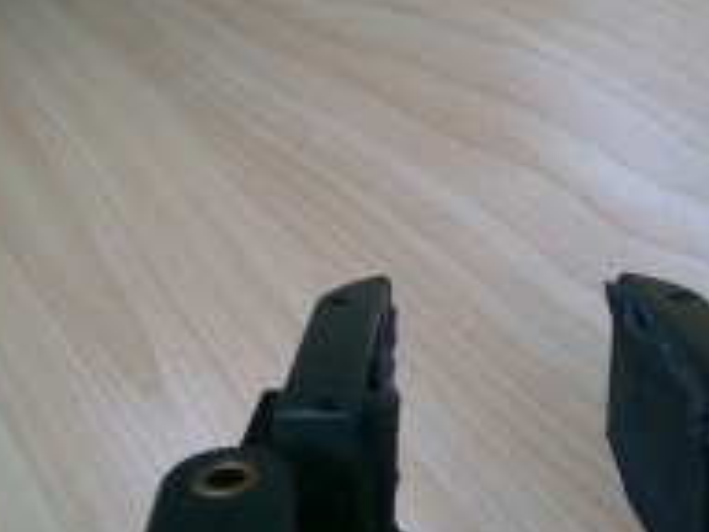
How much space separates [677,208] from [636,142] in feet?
0.07

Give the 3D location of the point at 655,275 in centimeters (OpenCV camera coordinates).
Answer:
(6.7, 0.2, 17.3)

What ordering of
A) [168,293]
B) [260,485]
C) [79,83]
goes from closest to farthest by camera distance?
[260,485], [168,293], [79,83]

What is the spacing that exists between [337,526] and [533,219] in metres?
0.13

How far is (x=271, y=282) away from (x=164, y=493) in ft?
0.48

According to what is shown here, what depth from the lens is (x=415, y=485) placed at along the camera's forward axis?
6.80 inches

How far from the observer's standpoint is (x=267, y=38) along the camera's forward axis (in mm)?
257

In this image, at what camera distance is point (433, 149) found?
212 millimetres

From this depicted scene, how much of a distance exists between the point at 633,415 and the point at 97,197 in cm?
20.1

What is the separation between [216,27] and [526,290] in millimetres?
146

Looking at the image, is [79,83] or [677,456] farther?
[79,83]

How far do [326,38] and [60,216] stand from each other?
0.321ft

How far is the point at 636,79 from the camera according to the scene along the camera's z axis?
197 millimetres

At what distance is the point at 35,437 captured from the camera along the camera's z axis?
0.723 ft

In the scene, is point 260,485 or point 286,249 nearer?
point 260,485

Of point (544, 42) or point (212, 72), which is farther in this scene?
point (212, 72)

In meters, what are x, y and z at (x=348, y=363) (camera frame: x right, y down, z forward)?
(0.000, 0.010, 0.080)

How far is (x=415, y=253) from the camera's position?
0.654ft

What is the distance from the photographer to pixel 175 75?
0.27m

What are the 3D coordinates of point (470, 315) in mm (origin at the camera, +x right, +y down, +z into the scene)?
(27, 12, 186)

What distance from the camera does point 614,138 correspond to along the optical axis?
0.19 m

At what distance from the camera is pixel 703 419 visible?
0.07 metres

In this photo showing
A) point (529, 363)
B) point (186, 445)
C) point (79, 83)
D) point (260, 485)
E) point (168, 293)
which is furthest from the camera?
point (79, 83)
